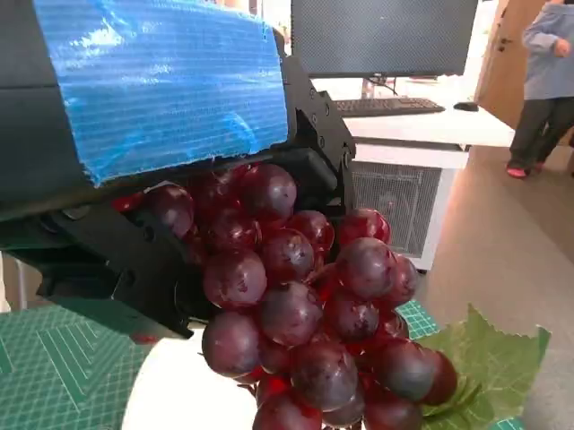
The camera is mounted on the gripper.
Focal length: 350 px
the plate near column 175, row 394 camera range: 0.294 meters
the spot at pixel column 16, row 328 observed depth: 0.384 meters
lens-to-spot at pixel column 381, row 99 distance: 1.250 meters
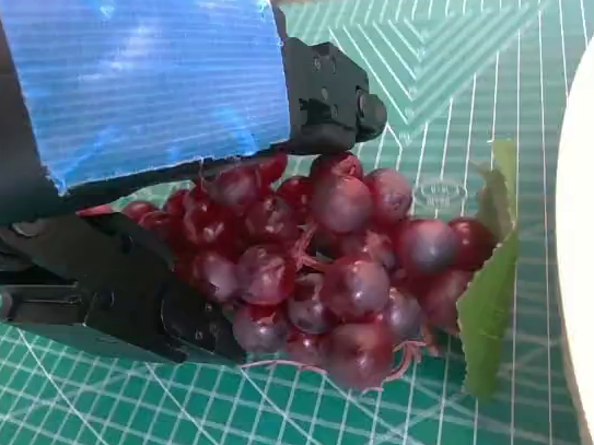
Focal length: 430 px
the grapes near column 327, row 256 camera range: 0.127 meters
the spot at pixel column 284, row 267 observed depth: 0.118 meters
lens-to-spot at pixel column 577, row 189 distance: 0.101 meters
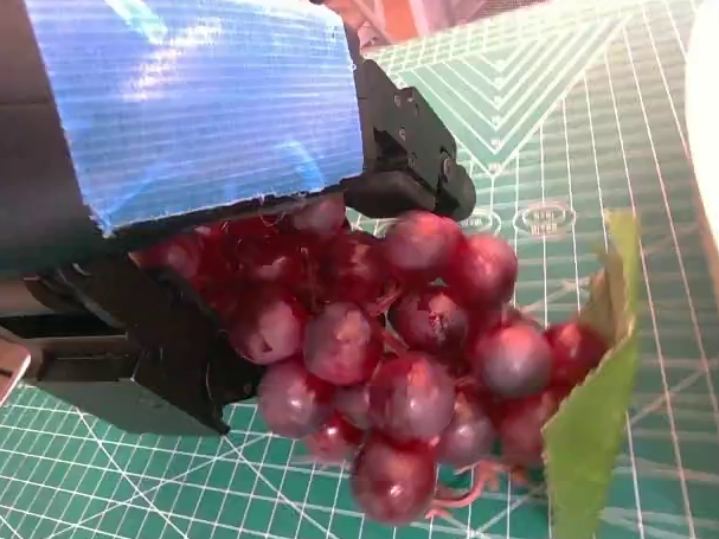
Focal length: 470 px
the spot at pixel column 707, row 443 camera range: 0.111 meters
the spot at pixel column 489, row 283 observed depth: 0.107 meters
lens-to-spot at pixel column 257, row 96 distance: 0.062 meters
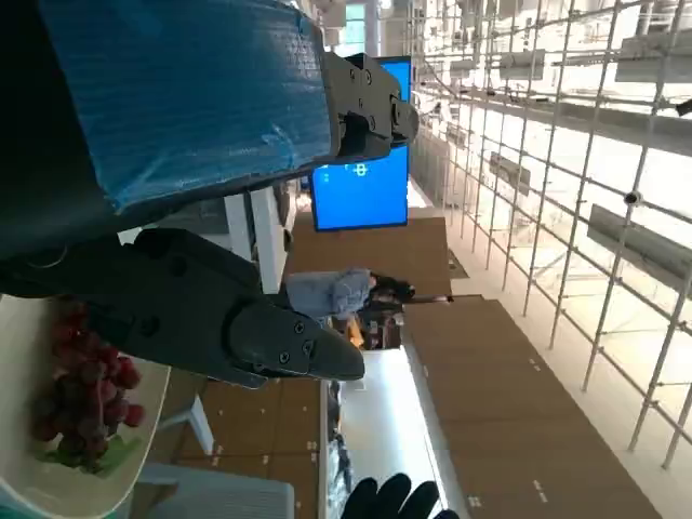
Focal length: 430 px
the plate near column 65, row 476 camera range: 0.320 meters
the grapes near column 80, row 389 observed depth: 0.318 meters
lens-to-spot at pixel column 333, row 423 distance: 2.505 meters
